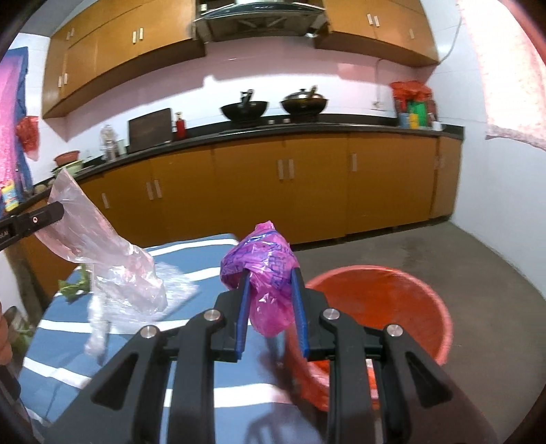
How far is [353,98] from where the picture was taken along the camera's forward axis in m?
1.491

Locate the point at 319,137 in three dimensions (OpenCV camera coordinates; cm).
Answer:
(25.8, -46.3, 107.9)

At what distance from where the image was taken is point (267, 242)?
12.6cm

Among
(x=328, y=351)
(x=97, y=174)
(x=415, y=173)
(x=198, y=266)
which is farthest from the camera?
(x=415, y=173)

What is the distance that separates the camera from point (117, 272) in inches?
6.65

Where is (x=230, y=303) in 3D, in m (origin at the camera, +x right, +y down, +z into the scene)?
(-0.019, 0.036, 0.086)

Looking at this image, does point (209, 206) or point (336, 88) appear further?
point (336, 88)

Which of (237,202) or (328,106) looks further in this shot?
(328,106)

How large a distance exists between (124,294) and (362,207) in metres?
1.342

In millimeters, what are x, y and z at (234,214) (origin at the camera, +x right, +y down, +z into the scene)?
(-223, -46, 1205)

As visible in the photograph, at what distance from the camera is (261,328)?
0.385 ft

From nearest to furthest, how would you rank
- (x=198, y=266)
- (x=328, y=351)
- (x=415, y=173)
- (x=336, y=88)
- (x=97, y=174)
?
(x=328, y=351) < (x=198, y=266) < (x=97, y=174) < (x=415, y=173) < (x=336, y=88)

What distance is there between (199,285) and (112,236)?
24.2 centimetres

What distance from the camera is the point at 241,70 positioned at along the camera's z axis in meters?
1.330

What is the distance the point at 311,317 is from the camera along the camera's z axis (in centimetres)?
7.7

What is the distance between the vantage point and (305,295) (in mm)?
90

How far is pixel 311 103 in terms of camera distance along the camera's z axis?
1147 mm

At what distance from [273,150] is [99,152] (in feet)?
5.488

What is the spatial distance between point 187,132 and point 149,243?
2.944 feet

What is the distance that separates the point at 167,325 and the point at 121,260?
178 mm

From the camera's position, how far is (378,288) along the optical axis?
15.40 inches

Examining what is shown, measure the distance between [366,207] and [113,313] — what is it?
137.3 centimetres

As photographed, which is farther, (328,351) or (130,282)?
(130,282)
